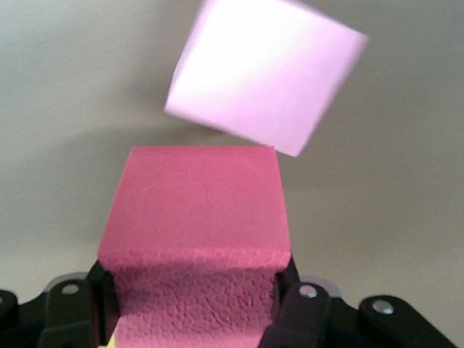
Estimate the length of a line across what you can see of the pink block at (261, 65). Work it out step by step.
Physical span: about 6.4 cm
Opposite edges: (191, 36), (333, 95)
Apparent span = sqrt((333 - 191)^2 + (95 - 36)^2) = 154 px
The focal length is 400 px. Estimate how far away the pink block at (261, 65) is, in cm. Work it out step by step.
Depth = focal length * physical span / apparent span = 400 * 6.4 / 154 = 16.6 cm
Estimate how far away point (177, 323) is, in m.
0.13
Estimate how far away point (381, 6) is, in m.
0.22
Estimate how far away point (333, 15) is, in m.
0.22
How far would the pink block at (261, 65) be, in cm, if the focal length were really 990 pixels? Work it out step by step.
Depth = focal length * physical span / apparent span = 990 * 6.4 / 154 = 41.1 cm
